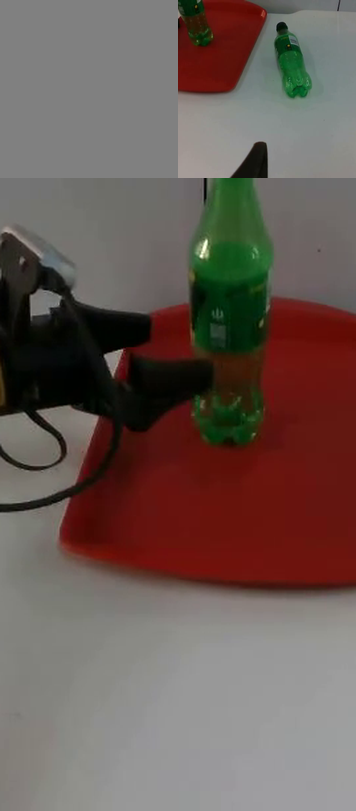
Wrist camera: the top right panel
<question>Of the spot at (188, 122) and the tray seen at (207, 63), which sits deeper in the scene? Answer in a sentence.</question>
<answer>My answer is the tray seen at (207, 63).</answer>
<question>Of the spot at (262, 6) and the spot at (212, 38), which sits deeper in the scene? Answer in a sentence.</question>
<answer>My answer is the spot at (262, 6).</answer>
<question>Of the spot at (186, 10) and the spot at (288, 20), which sits deeper in the scene? Answer in a sentence.</question>
<answer>My answer is the spot at (288, 20).</answer>
<question>Guess how far the spot at (257, 21) is from the lens. Report lengths in cm. Tell me briefly.</question>
<answer>About 68.9 cm.</answer>
<question>What is the depth value of the spot at (270, 19), in cm? Answer in a sentence.</question>
<answer>It's 69.9 cm away.</answer>
